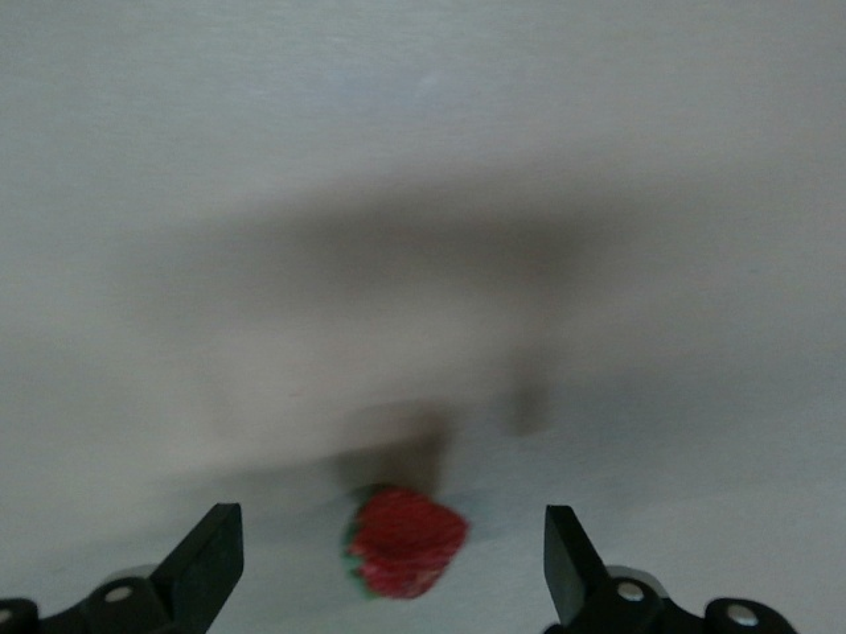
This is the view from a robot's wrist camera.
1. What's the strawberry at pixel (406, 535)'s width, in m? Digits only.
0.030
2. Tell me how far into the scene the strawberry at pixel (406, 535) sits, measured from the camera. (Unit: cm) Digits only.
14.7
